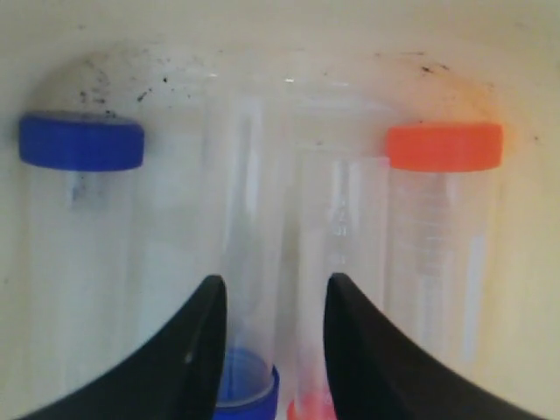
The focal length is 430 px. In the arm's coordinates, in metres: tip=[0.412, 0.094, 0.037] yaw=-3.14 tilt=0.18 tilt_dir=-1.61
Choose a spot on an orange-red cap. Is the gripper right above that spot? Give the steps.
Orange-red cap: pixel (423, 148)
Going straight down, the gripper lands at: (275, 265)
Error right in the image ≈ 0.045 m
Error up in the image ≈ 0.043 m
Image right, in the arm's axes = (cos(yaw), sin(yaw)) = (cos(-3.14), sin(-3.14)) = (-1.000, -0.002)
Image up, in the arm's axes = (-sin(yaw), cos(yaw)) = (0.002, -1.000)
Move = error right · image right + error up · image up = 0.045 · (-1.000, -0.002) + 0.043 · (0.002, -1.000) = (-0.045, -0.043) m
Target = tip + move = (0.412, 0.094) + (-0.045, -0.043) = (0.367, 0.051) m
Distance to move = √((-0.045)² + (-0.043)²) = 0.062 m
Lined up (within 0.02 m)? 0.062 ≥ 0.02, so no
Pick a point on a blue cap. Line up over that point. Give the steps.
Blue cap: pixel (57, 140)
Going straight down, the gripper lands at: (275, 265)
Error right in the image ≈ -0.065 m
Error up in the image ≈ 0.043 m
Image right, in the arm's axes = (cos(yaw), sin(yaw)) = (cos(-3.14), sin(-3.14)) = (-1.000, -0.002)
Image up, in the arm's axes = (-sin(yaw), cos(yaw)) = (0.002, -1.000)
Move = error right · image right + error up · image up = -0.065 · (-1.000, -0.002) + 0.043 · (0.002, -1.000) = (0.065, -0.043) m
Target = tip + move = (0.412, 0.094) + (0.065, -0.043) = (0.477, 0.051) m
Distance to move = √(0.065² + (-0.043)²) = 0.078 m
Lined up already (within 0.02 m)? 0.078 ≥ 0.02, so no
